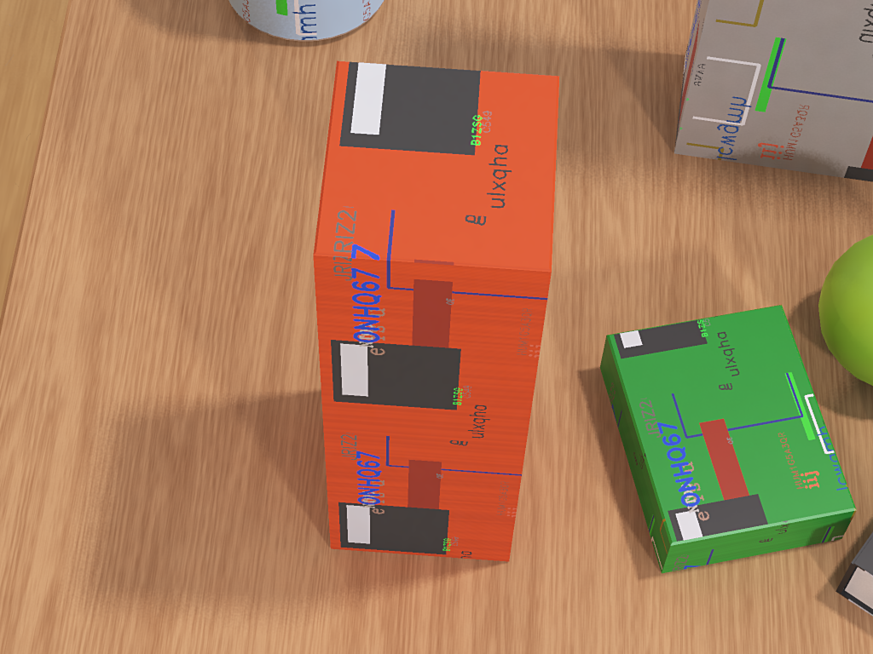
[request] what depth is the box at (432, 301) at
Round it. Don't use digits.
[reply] fifty-two centimetres
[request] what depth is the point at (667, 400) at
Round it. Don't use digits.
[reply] sixty-eight centimetres
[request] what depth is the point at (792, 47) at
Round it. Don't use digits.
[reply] seventy-one centimetres
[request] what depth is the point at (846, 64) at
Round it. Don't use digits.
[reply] seventy-one centimetres
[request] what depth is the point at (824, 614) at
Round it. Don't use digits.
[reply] sixty-seven centimetres
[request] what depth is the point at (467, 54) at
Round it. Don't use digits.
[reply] eighty centimetres
